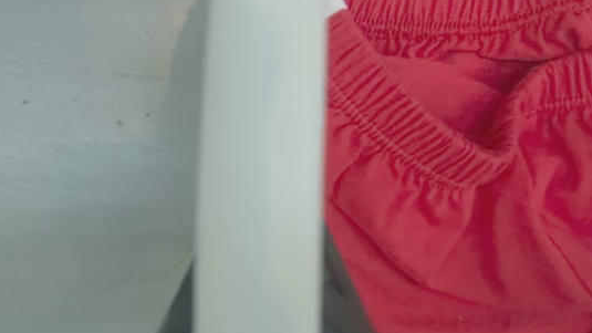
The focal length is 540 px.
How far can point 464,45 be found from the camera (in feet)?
0.56

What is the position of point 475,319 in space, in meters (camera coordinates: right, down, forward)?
(0.061, 0.052, 0.184)

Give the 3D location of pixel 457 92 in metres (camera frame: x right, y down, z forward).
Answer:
(0.048, -0.022, 0.163)

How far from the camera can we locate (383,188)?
0.15 meters

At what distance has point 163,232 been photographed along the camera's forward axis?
0.19 m

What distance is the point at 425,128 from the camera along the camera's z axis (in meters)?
0.14

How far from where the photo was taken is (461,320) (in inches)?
7.22

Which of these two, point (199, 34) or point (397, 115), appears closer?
point (397, 115)

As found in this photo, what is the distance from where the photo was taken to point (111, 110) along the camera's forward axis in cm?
18.8

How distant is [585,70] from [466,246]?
0.204 feet

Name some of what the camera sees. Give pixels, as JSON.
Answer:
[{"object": "white side handle", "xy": [257, 163]}]

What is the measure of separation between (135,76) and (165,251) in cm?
6.4

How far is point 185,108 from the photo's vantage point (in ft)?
0.64

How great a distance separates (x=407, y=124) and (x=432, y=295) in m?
0.06

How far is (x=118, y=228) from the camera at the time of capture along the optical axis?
0.19 meters

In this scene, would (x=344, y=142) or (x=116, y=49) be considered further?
(x=116, y=49)
